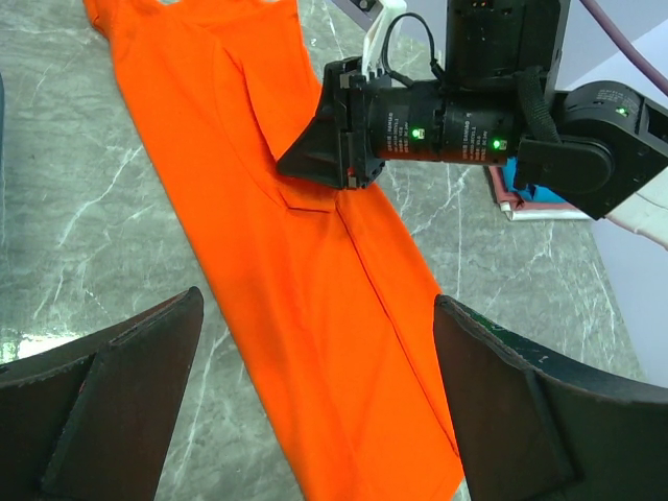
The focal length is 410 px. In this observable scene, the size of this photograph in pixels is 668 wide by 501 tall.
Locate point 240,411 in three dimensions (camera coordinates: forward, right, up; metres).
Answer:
(0.345, -0.078, -0.135)

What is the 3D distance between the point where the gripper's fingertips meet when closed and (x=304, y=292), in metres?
0.27

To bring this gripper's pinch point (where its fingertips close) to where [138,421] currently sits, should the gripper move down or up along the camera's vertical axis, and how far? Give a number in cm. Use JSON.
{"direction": "down", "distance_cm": 2.5}

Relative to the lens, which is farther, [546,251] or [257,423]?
[546,251]

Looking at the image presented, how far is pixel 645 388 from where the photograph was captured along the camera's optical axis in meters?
0.07

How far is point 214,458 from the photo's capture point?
1.059 feet

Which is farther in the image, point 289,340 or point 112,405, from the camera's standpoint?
point 289,340

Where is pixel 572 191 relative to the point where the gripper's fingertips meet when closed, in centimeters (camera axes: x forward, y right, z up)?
(11.1, 16.0, 5.7)

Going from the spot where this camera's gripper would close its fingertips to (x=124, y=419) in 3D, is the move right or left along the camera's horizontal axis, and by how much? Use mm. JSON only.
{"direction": "left", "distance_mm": 43}

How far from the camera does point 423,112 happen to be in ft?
0.98

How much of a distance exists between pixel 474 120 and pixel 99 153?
31.0 cm

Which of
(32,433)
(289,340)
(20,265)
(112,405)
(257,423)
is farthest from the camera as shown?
(289,340)

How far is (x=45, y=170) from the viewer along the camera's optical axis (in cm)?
32.7

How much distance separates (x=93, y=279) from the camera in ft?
1.05

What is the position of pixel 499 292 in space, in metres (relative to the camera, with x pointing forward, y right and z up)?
(0.583, 0.239, -0.057)

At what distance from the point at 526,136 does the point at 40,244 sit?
358mm

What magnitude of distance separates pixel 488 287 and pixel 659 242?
311 mm

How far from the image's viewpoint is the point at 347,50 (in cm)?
58.4

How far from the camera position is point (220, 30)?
17.91 inches

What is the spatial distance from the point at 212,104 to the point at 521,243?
1.661 ft

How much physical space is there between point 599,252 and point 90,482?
0.91 metres

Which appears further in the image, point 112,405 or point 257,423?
point 257,423

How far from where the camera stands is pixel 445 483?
0.42 meters

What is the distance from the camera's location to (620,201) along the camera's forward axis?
0.26m

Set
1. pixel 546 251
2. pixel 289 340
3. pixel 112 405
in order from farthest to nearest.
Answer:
pixel 546 251 → pixel 289 340 → pixel 112 405

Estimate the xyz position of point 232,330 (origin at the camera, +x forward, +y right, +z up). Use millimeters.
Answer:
(362, -89, -68)

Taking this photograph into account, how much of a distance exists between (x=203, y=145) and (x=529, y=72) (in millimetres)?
291
